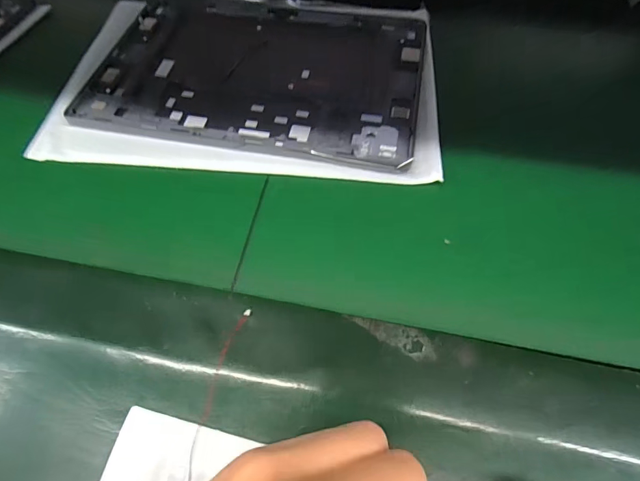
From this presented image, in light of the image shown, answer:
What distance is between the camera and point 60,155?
268mm

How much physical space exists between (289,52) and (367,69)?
0.07 m

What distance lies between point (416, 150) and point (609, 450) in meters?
0.19

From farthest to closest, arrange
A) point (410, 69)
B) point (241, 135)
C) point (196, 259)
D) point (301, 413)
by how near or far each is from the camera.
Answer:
point (410, 69)
point (241, 135)
point (196, 259)
point (301, 413)

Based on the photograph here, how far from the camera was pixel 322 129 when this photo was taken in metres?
0.27

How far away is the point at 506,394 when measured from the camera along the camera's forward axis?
18.4 centimetres

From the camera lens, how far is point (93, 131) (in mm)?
276

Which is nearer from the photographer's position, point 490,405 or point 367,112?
point 490,405

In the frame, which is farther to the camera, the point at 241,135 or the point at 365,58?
the point at 365,58

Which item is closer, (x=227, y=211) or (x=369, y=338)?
(x=369, y=338)

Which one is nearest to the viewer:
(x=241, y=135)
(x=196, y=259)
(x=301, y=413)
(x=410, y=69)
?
(x=301, y=413)

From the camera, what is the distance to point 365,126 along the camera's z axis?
27.7cm

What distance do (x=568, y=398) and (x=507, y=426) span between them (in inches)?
1.25

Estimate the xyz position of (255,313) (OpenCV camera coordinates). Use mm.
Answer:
(-33, 37, 200)

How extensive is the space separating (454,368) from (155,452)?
144mm

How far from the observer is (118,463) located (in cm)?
17.4

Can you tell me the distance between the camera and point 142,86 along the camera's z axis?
0.30m

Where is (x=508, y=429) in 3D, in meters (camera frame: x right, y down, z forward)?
(0.084, 0.084, 0.179)

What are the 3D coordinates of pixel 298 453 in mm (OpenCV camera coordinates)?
(-8, 73, 135)

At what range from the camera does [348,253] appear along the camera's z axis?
0.29 m

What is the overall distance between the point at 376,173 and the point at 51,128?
0.784 feet

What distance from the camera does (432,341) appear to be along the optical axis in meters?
0.20

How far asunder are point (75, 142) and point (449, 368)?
0.931 feet
